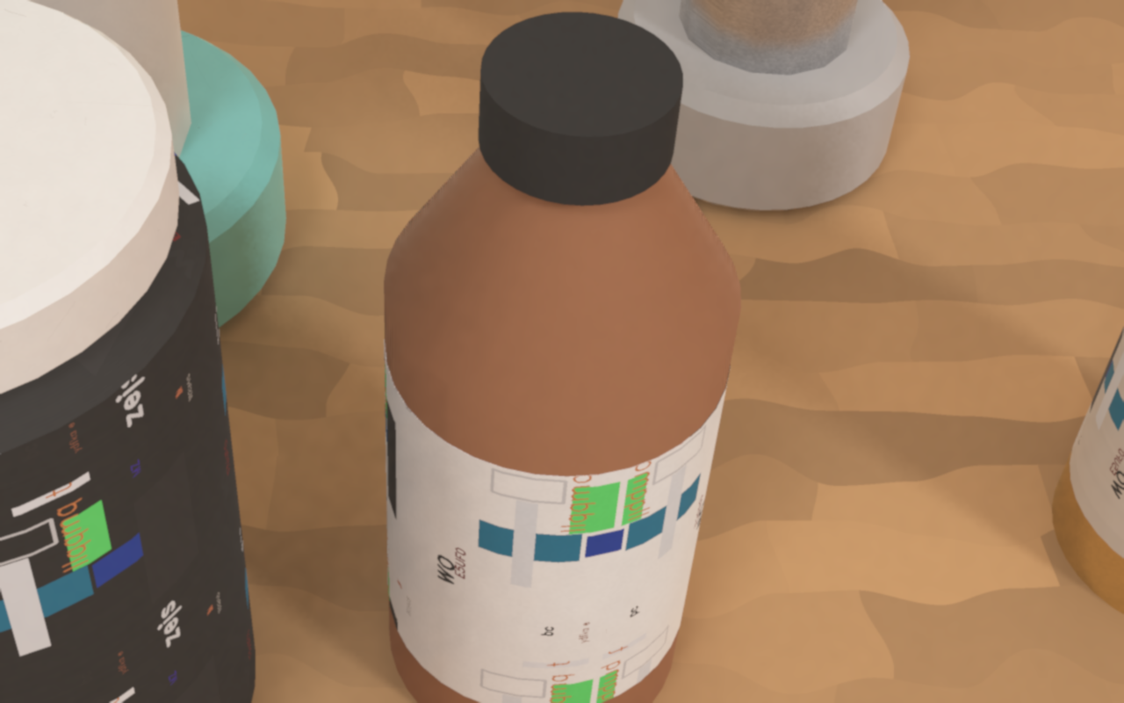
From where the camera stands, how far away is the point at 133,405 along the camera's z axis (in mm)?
243

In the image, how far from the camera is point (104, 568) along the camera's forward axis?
258 millimetres

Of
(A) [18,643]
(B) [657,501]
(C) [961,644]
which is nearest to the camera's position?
(A) [18,643]

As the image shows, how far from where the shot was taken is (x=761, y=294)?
432 mm

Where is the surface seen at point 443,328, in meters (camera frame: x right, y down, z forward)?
(-0.018, -0.004, 0.270)

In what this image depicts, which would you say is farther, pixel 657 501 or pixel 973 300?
pixel 973 300

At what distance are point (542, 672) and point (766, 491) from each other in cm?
9.0

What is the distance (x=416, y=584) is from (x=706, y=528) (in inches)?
3.38

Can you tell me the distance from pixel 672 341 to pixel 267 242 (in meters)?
0.169

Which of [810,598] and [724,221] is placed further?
[724,221]

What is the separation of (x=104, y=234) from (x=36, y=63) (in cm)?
3.9

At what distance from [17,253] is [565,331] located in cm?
8.1

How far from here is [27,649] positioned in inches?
10.22

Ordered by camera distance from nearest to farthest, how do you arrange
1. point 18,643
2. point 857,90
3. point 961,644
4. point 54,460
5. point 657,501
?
1. point 54,460
2. point 18,643
3. point 657,501
4. point 961,644
5. point 857,90

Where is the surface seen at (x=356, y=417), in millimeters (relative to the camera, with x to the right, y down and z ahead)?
(-47, 15, 396)

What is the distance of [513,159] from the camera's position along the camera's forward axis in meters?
0.254

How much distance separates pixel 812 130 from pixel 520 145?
194 mm

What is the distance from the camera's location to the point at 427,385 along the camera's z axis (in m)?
0.276

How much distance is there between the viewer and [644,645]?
1.066 feet

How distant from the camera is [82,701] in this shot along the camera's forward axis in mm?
275

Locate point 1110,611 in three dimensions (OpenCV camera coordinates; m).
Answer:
(0.117, 0.055, 0.372)

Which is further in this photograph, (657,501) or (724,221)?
(724,221)

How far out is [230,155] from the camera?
40.2cm
